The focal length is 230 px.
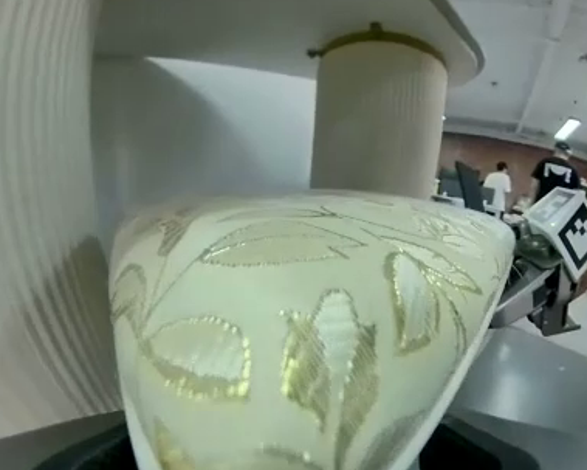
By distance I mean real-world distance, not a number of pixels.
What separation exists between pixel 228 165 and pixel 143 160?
0.828ft

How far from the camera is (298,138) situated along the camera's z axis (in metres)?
0.90

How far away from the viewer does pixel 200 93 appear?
60.0cm

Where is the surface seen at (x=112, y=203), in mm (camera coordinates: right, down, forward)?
(-422, -93, 486)

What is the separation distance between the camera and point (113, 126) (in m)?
0.46

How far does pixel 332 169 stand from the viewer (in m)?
0.47

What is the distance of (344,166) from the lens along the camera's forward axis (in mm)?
453

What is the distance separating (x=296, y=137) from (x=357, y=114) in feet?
1.67

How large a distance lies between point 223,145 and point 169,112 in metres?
0.18

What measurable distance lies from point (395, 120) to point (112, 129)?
1.910ft

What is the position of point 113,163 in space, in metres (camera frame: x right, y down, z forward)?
(-0.406, -0.184, 0.475)

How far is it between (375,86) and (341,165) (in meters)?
0.16

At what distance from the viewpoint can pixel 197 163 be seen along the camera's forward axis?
64.0cm

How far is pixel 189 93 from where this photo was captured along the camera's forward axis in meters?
0.58

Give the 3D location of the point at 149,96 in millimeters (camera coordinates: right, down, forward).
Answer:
(-336, -347, 502)

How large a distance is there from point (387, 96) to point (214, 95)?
472 mm

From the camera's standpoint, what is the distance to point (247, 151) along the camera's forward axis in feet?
2.48

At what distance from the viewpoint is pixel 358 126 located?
0.42 meters
